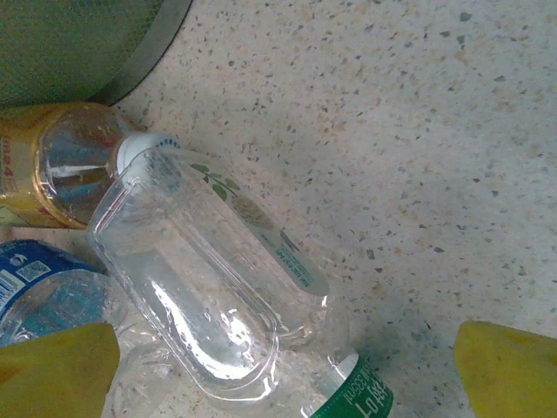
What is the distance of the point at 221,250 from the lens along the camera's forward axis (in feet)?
0.405

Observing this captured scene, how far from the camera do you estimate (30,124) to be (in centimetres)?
15.2

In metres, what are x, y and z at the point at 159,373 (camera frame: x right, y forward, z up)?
(-0.072, 0.203, -0.096)

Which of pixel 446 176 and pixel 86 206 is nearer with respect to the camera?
pixel 446 176

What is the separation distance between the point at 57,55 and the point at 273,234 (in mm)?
132

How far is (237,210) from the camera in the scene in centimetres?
13.5

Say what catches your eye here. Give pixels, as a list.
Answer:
- clear bottle [218, 296]

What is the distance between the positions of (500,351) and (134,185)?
0.129 meters

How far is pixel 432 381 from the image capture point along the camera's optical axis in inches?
5.71

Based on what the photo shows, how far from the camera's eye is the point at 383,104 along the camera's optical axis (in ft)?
0.493

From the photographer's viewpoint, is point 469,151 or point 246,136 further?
point 246,136

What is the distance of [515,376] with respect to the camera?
7.1cm

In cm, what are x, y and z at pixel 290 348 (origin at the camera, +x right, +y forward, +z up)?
(0.4, 11.8, -4.7)

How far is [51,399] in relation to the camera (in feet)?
0.225

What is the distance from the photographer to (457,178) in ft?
0.458

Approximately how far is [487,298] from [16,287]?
21.9 centimetres

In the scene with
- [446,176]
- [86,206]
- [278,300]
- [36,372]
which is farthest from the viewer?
[86,206]

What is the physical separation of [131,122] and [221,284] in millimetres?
119
